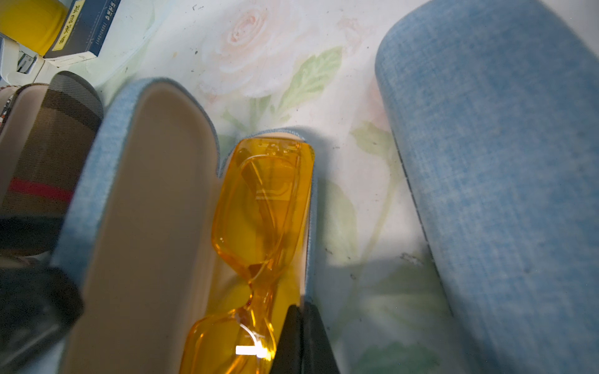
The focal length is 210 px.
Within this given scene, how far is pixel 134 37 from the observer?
10.42 inches

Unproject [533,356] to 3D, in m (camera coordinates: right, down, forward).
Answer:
(0.061, 0.040, 0.055)

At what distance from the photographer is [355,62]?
0.448 feet

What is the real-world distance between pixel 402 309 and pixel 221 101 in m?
0.184

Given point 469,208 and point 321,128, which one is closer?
point 469,208

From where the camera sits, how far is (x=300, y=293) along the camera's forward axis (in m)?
0.092

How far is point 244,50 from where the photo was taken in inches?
7.13

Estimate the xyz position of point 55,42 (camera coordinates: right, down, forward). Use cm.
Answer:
(-38.3, -21.7, 32.9)

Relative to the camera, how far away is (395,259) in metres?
0.102

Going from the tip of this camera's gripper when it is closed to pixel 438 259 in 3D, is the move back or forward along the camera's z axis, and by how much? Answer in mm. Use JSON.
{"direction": "back", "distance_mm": 21}

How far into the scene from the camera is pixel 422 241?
0.100 meters

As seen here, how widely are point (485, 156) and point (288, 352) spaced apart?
8.6 cm

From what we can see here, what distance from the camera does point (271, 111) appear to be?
154 millimetres

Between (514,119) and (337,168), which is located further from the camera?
(337,168)

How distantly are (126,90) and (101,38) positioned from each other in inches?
13.78

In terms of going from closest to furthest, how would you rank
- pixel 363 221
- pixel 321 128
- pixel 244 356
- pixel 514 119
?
pixel 514 119 < pixel 244 356 < pixel 363 221 < pixel 321 128

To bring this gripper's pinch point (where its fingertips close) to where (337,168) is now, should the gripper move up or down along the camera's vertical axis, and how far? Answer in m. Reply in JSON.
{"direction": "up", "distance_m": 0.063}

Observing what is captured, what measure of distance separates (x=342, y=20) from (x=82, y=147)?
0.834 feet

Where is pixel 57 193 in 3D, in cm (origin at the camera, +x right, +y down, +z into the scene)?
(-21.2, 0.1, 18.4)

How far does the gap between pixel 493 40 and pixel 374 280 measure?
0.100 metres

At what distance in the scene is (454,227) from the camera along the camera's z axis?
0.224 ft

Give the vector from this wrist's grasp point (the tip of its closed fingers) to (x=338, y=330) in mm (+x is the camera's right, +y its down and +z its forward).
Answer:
(18, 14, 9)

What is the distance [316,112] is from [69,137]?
0.224 meters

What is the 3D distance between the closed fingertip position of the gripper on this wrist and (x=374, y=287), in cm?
3.7

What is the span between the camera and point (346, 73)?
0.137 m

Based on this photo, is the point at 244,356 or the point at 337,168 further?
the point at 337,168

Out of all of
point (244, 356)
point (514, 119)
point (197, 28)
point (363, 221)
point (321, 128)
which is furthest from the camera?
point (197, 28)
